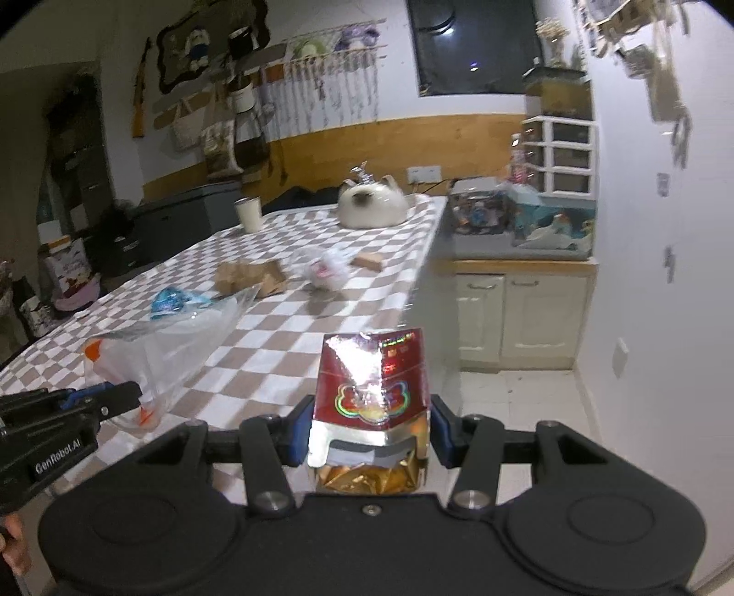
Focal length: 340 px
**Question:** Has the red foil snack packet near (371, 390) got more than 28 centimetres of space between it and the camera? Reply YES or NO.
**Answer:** NO

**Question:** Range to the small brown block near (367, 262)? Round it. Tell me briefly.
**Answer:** Roughly 54 centimetres from the viewpoint.

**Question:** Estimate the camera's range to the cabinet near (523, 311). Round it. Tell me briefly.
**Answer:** 124 centimetres or so.

